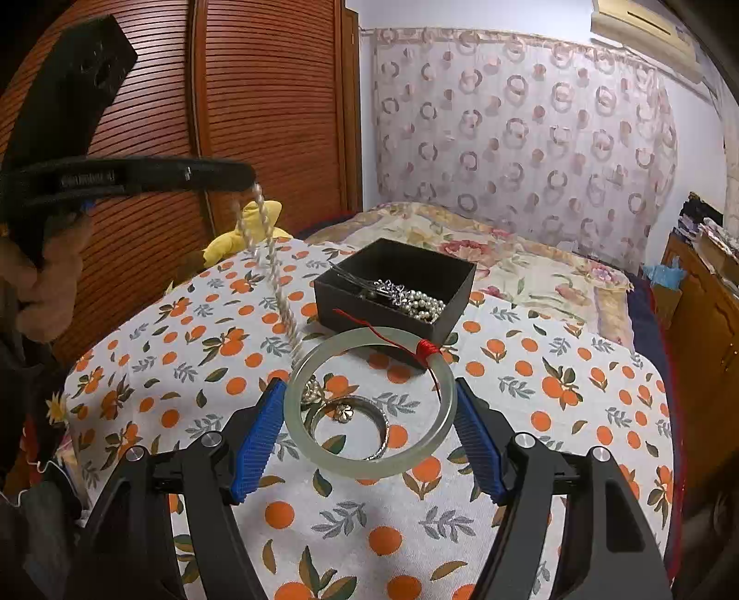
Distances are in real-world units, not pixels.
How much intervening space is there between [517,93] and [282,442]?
2152mm

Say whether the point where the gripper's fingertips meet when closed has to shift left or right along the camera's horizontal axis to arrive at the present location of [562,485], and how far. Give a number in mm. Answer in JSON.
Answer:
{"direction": "right", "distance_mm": 55}

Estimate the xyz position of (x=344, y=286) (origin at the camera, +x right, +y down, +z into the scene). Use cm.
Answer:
(-2.7, -2.8, 32.0)

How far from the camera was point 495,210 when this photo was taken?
1830 mm

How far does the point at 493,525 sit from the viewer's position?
0.137 metres

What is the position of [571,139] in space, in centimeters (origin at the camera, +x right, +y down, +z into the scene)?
(132.0, -111.9, 123.6)

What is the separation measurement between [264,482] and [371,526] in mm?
82

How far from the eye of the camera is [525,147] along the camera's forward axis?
146.0cm

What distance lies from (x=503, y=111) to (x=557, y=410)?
2007 millimetres

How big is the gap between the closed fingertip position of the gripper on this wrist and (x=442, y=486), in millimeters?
107

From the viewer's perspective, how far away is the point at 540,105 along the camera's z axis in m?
1.224

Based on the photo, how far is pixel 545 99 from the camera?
1.180 metres

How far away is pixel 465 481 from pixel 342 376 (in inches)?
5.50

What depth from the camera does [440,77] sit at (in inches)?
57.57

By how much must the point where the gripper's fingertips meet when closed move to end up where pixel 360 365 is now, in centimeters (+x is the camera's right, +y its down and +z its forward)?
(-0.8, 1.4, 13.4)

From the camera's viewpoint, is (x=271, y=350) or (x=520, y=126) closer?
(x=271, y=350)

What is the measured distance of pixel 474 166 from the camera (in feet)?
5.711

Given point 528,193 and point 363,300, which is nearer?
point 363,300

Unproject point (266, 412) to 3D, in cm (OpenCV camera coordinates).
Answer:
(-3.6, 3.5, 9.1)

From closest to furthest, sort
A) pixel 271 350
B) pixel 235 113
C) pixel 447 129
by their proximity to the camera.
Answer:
pixel 271 350 → pixel 235 113 → pixel 447 129

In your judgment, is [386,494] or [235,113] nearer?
[386,494]

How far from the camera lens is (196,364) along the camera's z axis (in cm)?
26.1

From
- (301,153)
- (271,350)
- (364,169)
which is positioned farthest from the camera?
(364,169)

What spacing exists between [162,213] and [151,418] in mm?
749

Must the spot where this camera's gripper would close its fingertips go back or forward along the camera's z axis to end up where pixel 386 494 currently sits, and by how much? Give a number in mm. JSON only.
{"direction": "forward", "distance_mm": 36}

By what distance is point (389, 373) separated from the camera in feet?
0.832

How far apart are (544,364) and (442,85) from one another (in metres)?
2.107
